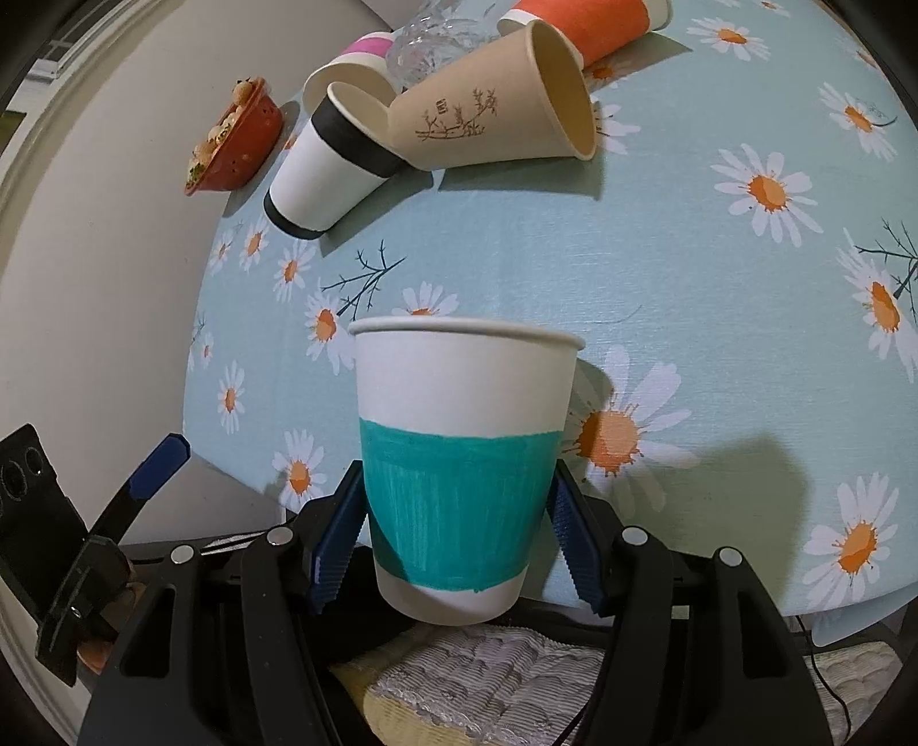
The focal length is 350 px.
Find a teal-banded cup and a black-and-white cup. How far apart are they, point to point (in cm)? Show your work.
Teal-banded cup: at (460, 402), depth ≈ 8.3 cm
Black-and-white cup: at (339, 159), depth ≈ 15.5 cm
Difference across the image ≈ 14.0 cm
Depth difference = 15.5 − 8.3 = 7.2 cm
Straight-line distance = √(difference across the image² + depth difference²) = √(14.0² + 7.2²) = 15.7 cm
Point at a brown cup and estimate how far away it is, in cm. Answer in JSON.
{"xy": [514, 99], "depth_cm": 9.8}
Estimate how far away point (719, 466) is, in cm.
9.8
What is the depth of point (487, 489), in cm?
8.6
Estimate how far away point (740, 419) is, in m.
0.095
